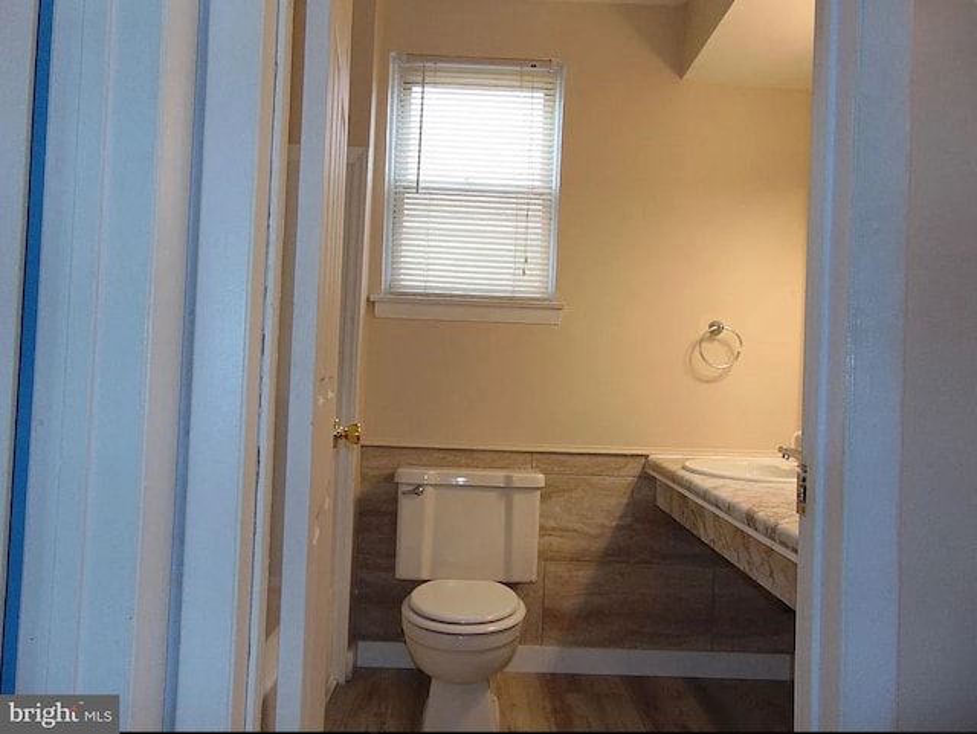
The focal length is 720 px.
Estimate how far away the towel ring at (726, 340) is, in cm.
262.7
